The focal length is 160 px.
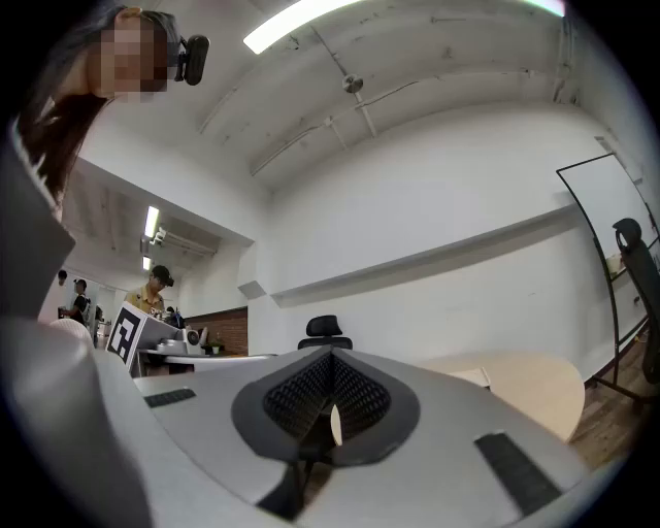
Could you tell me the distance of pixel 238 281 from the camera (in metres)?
1.709

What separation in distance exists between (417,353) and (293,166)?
8.050 feet

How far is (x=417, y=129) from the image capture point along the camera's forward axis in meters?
1.267

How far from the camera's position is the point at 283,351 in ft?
4.987

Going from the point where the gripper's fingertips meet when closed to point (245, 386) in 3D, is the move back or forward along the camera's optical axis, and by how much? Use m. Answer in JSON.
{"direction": "back", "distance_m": 0.048}

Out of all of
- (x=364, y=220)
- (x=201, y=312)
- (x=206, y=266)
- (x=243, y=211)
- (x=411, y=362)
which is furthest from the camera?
(x=206, y=266)

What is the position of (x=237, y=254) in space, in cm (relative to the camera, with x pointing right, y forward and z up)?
(-160.9, 241.6, 19.5)

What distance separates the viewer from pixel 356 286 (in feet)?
4.313

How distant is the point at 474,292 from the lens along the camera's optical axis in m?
0.849

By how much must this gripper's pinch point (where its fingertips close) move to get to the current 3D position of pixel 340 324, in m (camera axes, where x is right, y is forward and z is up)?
(0.076, 1.188, -0.450)

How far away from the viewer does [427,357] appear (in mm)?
898

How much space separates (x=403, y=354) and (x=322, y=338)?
669mm

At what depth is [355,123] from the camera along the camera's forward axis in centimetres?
142.0

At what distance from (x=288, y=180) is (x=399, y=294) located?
210.6 centimetres

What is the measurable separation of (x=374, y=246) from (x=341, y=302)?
0.554 meters

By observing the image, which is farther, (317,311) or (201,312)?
(201,312)

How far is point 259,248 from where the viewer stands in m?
1.692

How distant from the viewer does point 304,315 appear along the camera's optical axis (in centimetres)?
150.6

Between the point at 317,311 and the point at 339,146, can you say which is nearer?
the point at 317,311

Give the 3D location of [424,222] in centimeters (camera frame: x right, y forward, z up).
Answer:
(66.2, 101.9, 31.5)

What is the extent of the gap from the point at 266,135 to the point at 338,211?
1.493 m

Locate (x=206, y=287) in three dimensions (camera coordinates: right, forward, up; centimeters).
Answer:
(-273.4, 285.6, -46.7)

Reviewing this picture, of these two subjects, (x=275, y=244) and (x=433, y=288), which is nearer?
(x=433, y=288)

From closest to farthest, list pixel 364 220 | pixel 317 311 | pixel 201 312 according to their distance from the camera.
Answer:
1. pixel 364 220
2. pixel 317 311
3. pixel 201 312

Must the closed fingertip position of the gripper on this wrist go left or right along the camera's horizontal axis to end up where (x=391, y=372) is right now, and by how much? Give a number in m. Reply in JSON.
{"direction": "right", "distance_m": 0.040}

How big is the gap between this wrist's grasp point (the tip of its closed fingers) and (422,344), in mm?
1161

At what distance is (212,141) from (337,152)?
1636 millimetres
